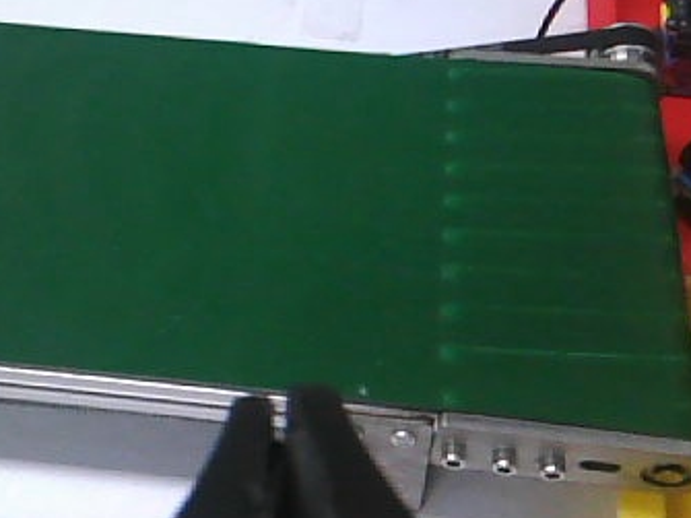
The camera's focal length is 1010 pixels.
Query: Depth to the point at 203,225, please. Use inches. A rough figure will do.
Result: 13
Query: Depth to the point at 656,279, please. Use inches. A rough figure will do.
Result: 13
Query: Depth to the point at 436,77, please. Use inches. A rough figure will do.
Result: 15
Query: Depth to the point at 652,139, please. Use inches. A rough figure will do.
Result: 14
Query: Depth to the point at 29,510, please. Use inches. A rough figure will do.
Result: 14
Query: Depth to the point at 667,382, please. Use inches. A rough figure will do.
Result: 12
